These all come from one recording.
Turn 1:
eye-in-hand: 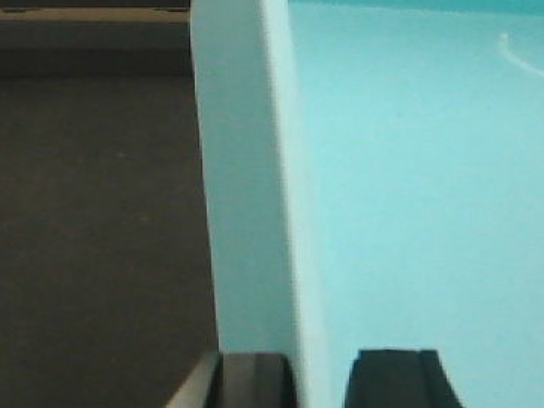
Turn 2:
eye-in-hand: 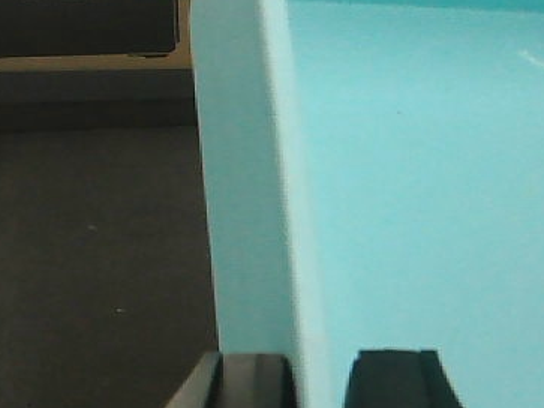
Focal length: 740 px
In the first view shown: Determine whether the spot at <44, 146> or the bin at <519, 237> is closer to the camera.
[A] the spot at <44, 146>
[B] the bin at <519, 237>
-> B
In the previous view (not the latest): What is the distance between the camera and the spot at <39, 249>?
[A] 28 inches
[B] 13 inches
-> A
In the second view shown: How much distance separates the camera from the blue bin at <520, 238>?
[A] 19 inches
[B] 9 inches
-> B
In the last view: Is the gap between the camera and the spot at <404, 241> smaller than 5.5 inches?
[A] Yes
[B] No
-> B
